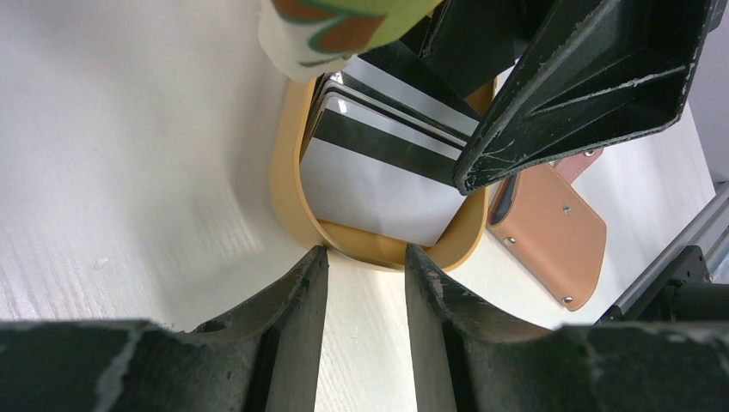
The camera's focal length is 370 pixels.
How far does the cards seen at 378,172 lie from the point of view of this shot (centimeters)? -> 16.4cm.
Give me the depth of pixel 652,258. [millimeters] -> 363mm.
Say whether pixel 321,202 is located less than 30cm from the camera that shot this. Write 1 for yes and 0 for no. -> 1
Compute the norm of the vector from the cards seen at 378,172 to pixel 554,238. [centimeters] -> 15.7cm.
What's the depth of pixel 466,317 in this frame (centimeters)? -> 7.8cm.
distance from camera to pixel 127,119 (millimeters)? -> 149mm.
